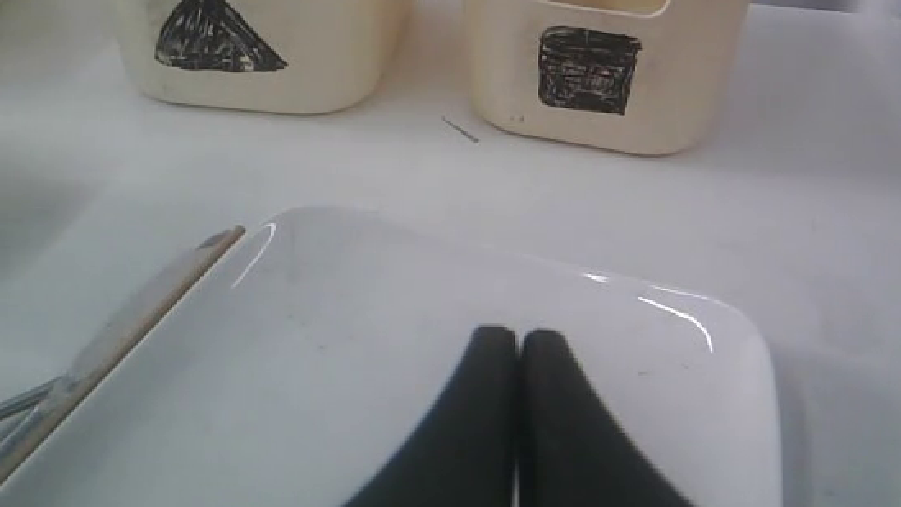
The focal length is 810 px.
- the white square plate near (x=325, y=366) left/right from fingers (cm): left 8
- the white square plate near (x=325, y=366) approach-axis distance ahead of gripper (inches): 8
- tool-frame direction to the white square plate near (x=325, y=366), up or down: down
